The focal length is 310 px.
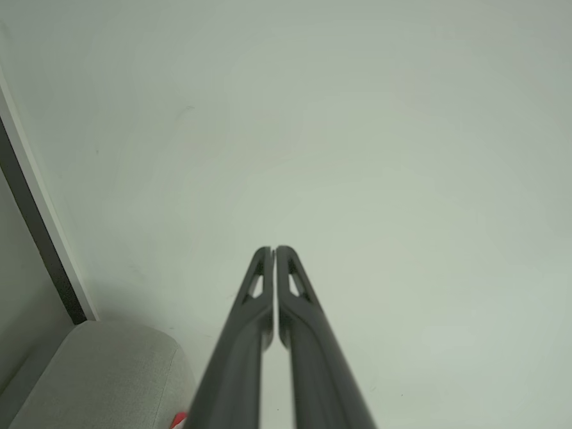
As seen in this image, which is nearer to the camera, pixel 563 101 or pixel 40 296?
pixel 563 101

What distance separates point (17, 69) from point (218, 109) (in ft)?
1.14

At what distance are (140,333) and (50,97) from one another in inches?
19.11

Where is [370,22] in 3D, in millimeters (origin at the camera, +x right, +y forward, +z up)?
(128, 490, 291)

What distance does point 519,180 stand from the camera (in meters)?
0.62

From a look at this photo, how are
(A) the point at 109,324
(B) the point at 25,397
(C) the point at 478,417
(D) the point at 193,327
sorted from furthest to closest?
(C) the point at 478,417 > (D) the point at 193,327 > (A) the point at 109,324 > (B) the point at 25,397

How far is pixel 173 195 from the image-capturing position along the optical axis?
0.62 m

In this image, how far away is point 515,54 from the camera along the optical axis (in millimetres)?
515

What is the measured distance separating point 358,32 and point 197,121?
297mm

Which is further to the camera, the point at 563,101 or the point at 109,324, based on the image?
the point at 109,324

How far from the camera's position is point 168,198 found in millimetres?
627

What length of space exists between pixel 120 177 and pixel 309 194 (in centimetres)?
37.8

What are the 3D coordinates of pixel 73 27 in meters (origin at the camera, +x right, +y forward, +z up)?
(-0.334, 0.474, 0.297)

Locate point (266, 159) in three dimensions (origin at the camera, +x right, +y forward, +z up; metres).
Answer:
(-0.036, 0.591, 0.104)

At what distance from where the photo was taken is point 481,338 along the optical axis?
2.751 ft

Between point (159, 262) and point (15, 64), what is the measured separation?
453 mm

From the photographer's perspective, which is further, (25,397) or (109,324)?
(109,324)

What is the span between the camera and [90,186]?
60.9 centimetres

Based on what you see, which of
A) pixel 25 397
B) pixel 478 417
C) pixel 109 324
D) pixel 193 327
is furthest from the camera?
pixel 478 417

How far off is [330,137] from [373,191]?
14.2 centimetres

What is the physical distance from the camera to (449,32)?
499 millimetres

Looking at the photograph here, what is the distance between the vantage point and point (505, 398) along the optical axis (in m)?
0.99

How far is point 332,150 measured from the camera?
0.59 meters
